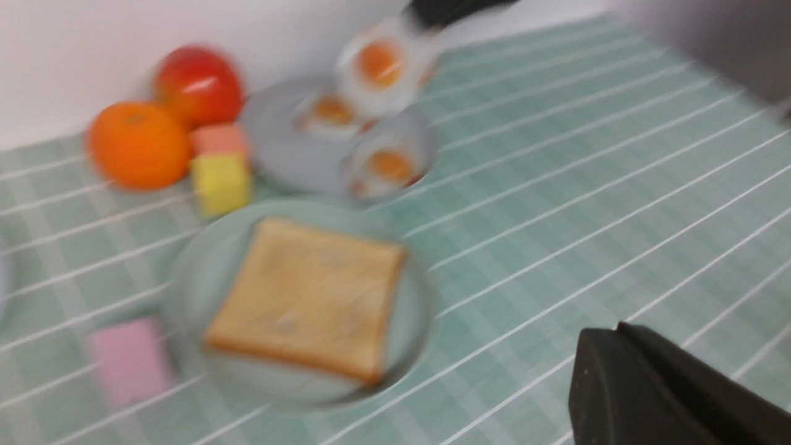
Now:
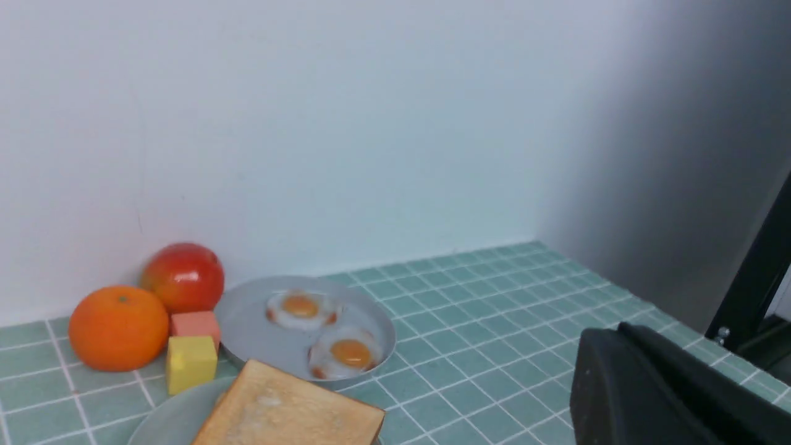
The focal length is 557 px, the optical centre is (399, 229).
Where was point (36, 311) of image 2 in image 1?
[52, 128]
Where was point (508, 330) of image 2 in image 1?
[564, 131]
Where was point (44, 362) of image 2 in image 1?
[70, 185]
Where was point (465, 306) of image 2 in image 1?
[516, 103]
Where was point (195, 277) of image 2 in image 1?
[210, 87]
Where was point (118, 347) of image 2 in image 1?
[140, 171]
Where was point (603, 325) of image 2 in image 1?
[672, 120]
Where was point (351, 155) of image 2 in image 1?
out of view
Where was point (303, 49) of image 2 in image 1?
out of view
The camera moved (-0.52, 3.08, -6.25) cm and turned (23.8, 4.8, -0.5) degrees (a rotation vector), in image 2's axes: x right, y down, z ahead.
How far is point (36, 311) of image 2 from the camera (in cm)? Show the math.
Match in image 1: (52, 128)
Lens distortion: small
Corrected for the turn = (52, 128) rotated by (-23.8, -4.8, 0.5) degrees = (-21, 361)
Parallax in x = -21 - 36 = -57 px
Pixels from centre = -21 - 399 = -420 px
Depth = (focal length × move right - pixels from centre × move ahead) / parallax = (557 × (-0.52) - (-420) × (-6.25)) / (-57) = (-289.64 - 2625) / (-57) = -2914.64 / (-57) = 51.1 cm
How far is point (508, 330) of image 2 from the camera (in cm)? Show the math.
Match in image 1: (564, 131)
Lens distortion: small
Corrected for the turn = (564, 131) rotated by (-23.8, -4.8, 0.5) degrees = (516, 367)
Parallax in y = 367 - 330 = 37 px
Pixels from centre = 367 - 229 = 138 px
Depth = (focal length × move down - pixels from centre × move ahead) / parallax = (557 × 3.08 - 138 × (-6.25)) / 37 = (1715.56 - (-862.5)) / 37 = 2578.06 / 37 = 69.7 cm
